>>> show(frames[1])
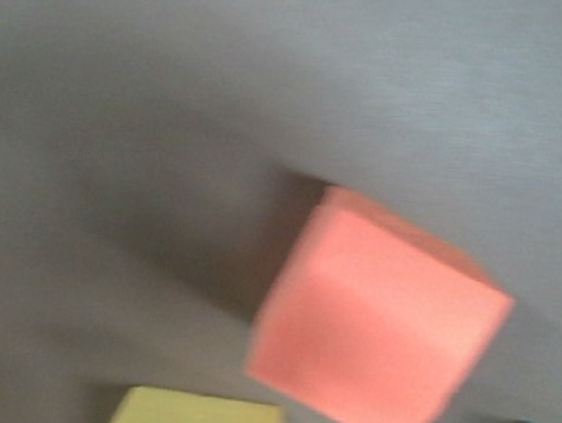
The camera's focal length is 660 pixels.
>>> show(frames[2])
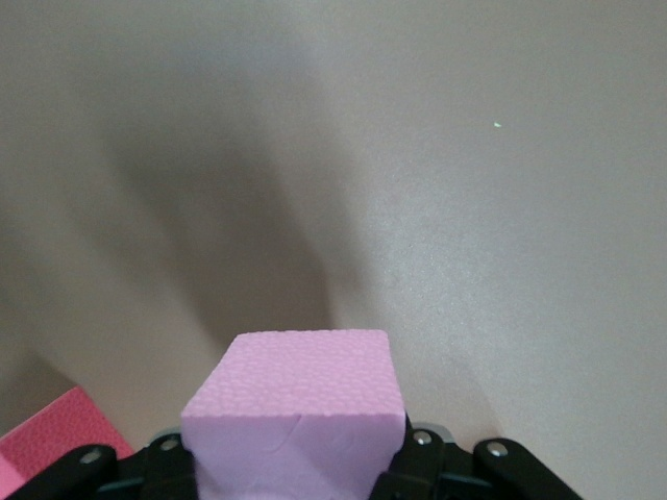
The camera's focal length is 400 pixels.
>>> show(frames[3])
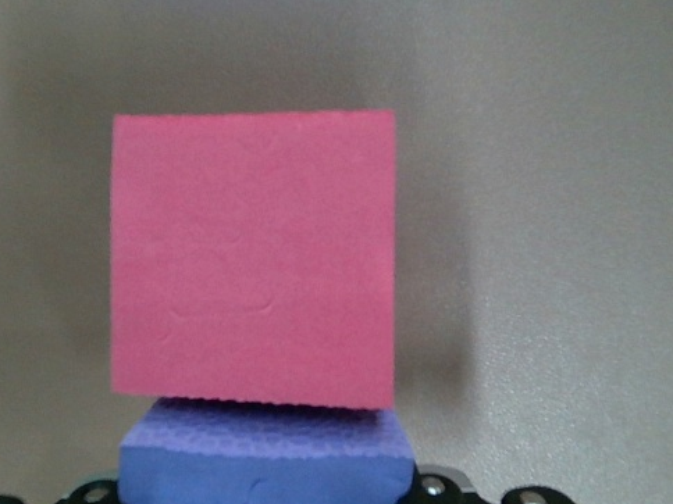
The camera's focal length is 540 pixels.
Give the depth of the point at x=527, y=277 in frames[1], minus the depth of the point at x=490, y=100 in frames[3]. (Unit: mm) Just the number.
94
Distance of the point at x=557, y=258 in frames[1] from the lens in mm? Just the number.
251
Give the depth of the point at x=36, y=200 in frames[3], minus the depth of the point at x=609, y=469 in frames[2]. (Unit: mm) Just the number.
-67
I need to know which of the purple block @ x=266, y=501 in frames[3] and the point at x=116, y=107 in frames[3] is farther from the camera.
point at x=116, y=107 in frames[3]
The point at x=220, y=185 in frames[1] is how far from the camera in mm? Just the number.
251
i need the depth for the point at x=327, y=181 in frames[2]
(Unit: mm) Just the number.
218
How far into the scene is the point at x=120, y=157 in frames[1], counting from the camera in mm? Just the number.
250
